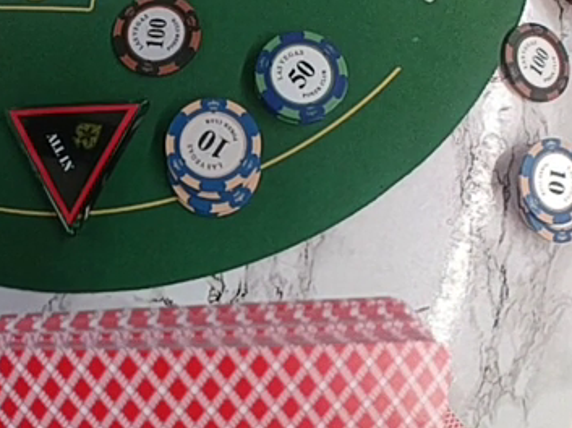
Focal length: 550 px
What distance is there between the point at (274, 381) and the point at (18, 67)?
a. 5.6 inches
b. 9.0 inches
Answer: b.
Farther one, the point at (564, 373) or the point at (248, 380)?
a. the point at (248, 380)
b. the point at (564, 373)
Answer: b.
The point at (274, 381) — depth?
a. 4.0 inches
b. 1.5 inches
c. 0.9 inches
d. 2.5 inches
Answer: d.
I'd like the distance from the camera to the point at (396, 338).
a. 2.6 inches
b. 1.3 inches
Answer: a.
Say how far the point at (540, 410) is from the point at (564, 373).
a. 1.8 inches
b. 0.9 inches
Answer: b.
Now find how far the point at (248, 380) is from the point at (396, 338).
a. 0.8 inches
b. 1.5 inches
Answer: a.
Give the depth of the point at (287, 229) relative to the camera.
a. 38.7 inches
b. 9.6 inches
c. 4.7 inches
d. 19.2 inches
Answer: b.
